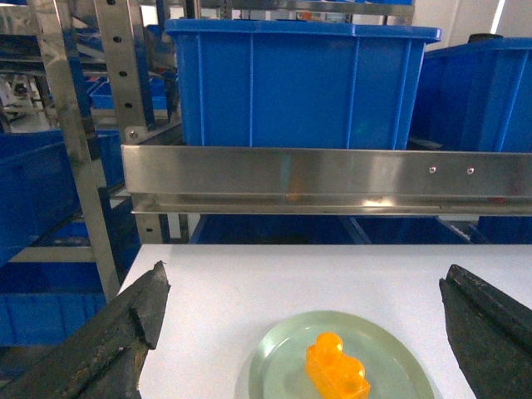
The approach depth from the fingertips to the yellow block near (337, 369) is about 0.113 metres.
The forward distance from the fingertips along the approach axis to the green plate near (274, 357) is 0.157 metres.
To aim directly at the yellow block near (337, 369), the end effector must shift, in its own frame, down.
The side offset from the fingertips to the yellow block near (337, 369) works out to 0.054 metres right.
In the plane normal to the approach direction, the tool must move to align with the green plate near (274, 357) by 0.003 metres left and 0.260 metres down.
